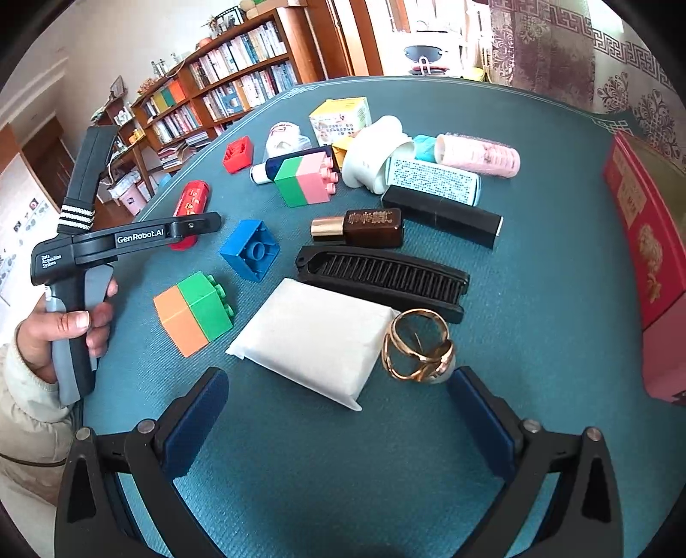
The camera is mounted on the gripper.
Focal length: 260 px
Prompt: which is nearer, pixel (211, 475) or pixel (544, 164)
Answer in a sentence.
Response: Of pixel (211, 475) and pixel (544, 164), the shallower in depth is pixel (211, 475).

Prompt: What's the distance between pixel (444, 361) and pixel (298, 459)? Answer in a sentence.
Response: Taking depth into account, pixel (444, 361) and pixel (298, 459) are 3.2 in apart.

Prompt: Estimate how far from the lens pixel (479, 383) is. Tell me briefly.
Response: From the lens, pixel (479, 383) is about 3.3 in away.

Prompt: What's the depth to pixel (444, 361)? Tell me briefly.
Response: The z-distance from the camera to pixel (444, 361) is 4.1 in.

Prompt: Does the gap between the lens and pixel (497, 273) exceed 4 in? (Y/N)
Response: Y.

Prompt: Please compare pixel (399, 158) and pixel (298, 459) and say which is nearer to the camera. Answer in a sentence.
Response: When pixel (399, 158) and pixel (298, 459) are compared by distance to the camera, the closer is pixel (298, 459).

